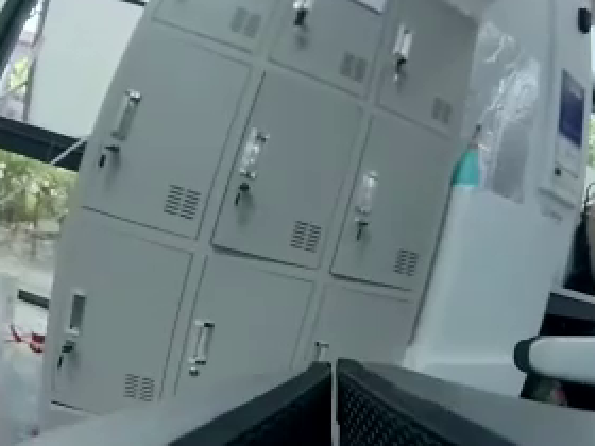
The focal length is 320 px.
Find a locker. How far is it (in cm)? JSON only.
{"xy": [300, 134], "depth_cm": 74.6}
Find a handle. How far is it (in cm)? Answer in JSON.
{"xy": [200, 338], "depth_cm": 67.6}
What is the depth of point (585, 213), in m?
1.797
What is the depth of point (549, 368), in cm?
16.0
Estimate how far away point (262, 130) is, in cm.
71.6
